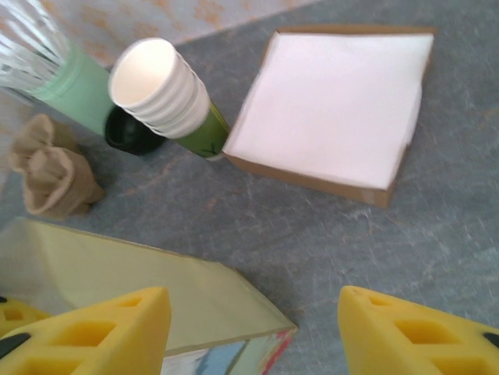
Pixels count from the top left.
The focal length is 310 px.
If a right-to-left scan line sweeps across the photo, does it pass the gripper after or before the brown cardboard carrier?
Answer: After.
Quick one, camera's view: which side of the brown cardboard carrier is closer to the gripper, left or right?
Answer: Left.
